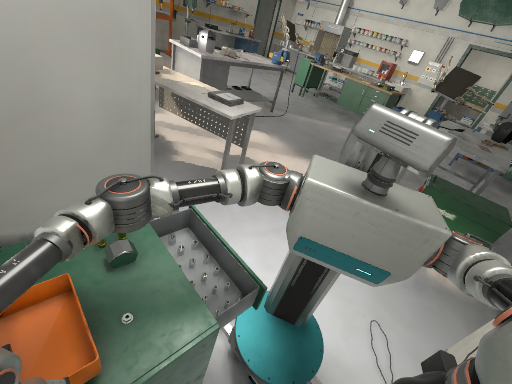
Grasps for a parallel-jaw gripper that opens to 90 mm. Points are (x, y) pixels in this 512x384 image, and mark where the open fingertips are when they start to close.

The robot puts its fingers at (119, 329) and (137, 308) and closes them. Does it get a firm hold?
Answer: Yes

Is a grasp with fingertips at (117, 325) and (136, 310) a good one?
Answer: Yes

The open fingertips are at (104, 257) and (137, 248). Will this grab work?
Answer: Yes

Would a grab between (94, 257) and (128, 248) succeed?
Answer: No

